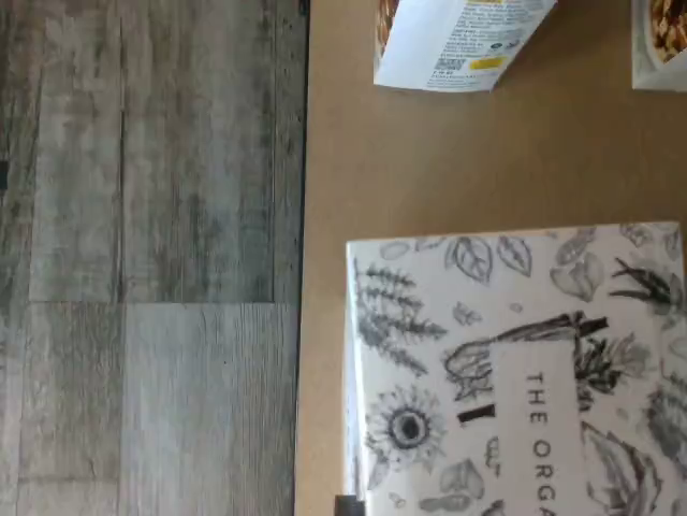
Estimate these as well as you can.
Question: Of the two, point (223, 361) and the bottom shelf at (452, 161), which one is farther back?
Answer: point (223, 361)

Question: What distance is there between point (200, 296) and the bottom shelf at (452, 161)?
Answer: 162 mm

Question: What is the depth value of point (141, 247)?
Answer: 371 mm

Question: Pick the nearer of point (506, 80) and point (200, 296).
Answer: point (506, 80)

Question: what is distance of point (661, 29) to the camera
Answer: 292 mm

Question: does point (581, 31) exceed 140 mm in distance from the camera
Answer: yes

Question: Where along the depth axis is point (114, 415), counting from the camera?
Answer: 360 mm

